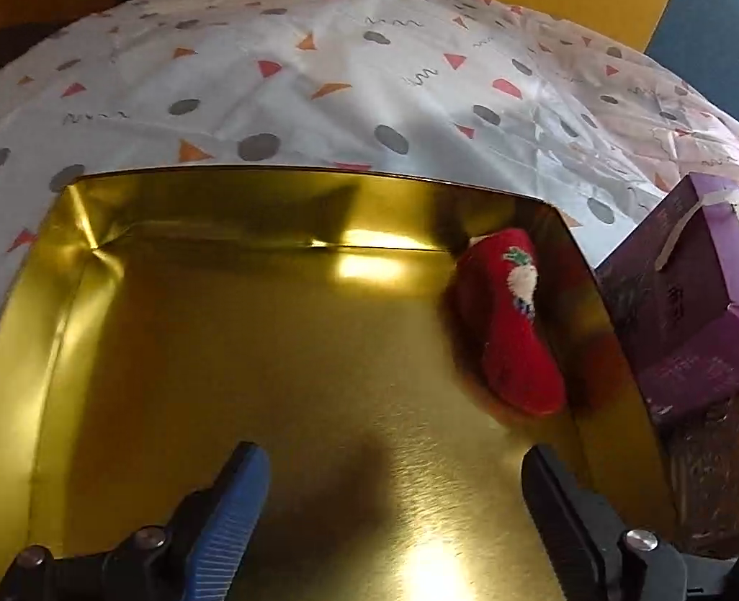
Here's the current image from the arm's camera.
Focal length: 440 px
What distance separates the purple box at (707,303) from the gold tin at (37,331) in cm?
30.0
How much more distant than the purple box at (707,303) is the point at (422,283) in cm?
10.6
which of the point at (263,183) and the point at (638,439) does the camera see from farther away
point at (263,183)
what depth is the gold tin at (37,331) at
(Unit: cm)
16.6
